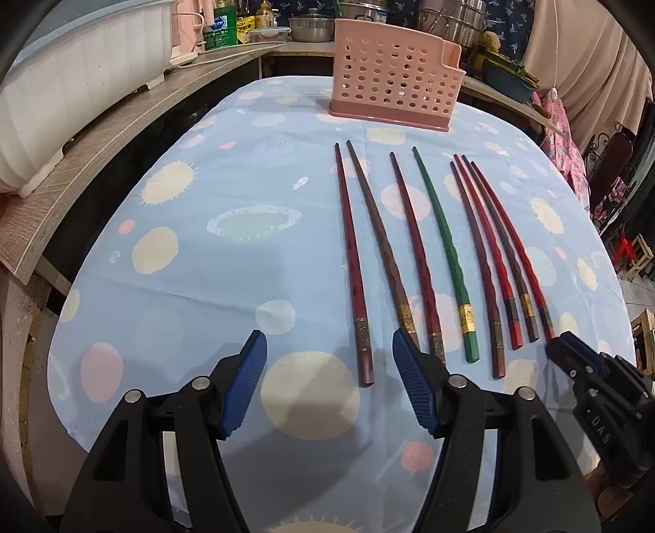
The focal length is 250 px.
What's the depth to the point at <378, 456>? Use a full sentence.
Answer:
The camera is separated from the point at <378, 456> by 10.5cm.
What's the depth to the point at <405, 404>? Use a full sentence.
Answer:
The camera is separated from the point at <405, 404> by 12.2cm.
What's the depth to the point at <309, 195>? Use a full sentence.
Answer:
The camera is separated from the point at <309, 195> by 20.8cm.
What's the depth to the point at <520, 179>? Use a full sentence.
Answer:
The camera is separated from the point at <520, 179> by 26.4cm.
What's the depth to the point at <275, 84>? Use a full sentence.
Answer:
The camera is separated from the point at <275, 84> by 40.0cm.
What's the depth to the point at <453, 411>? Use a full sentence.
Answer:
The camera is separated from the point at <453, 411> by 6.4cm.
